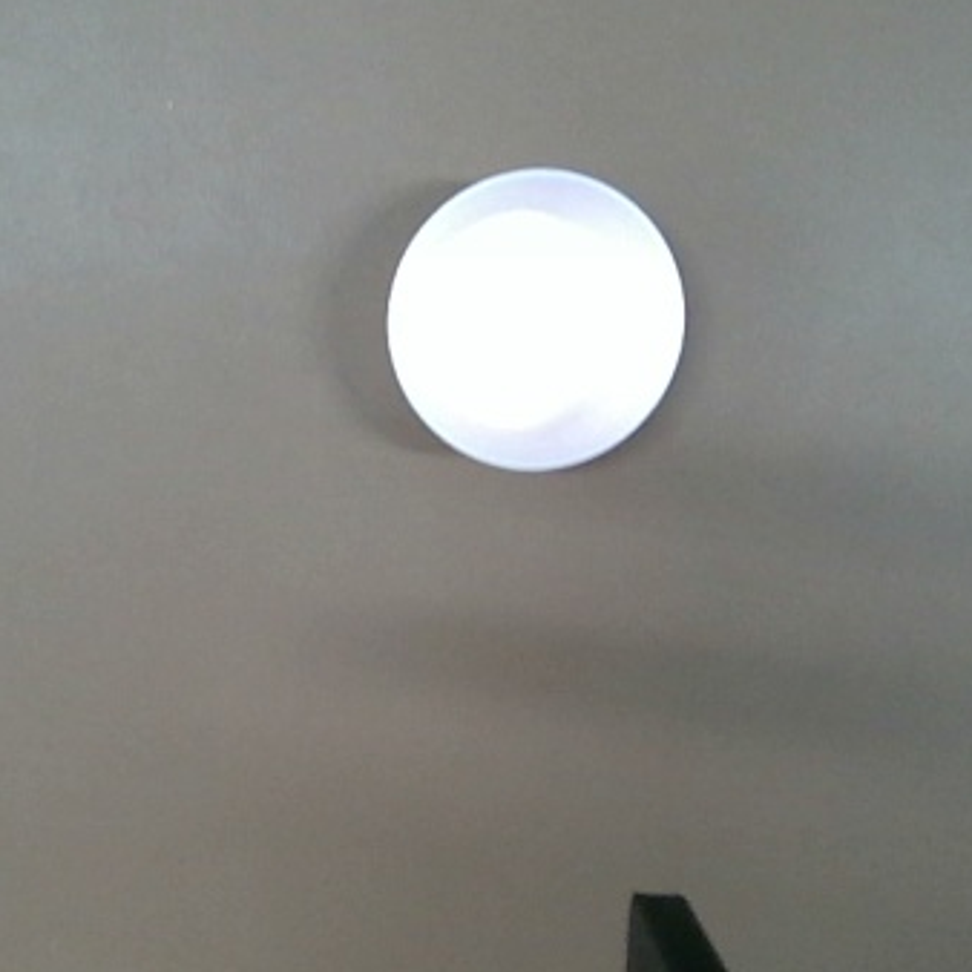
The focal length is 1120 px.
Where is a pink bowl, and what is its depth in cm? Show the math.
Pixel: (536, 317)
Opposite edges: (428, 428), (644, 212)
Size in the image = sqrt((644 - 428)^2 + (428 - 212)^2) = 305 px
Physical size ≈ 12.3 cm
Distance from the camera = focal length * physical size / size in the image = 1120 * 12.3 / 305 = 45.2 cm
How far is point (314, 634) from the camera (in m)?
0.52
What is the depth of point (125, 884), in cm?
54.2
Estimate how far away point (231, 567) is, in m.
0.51
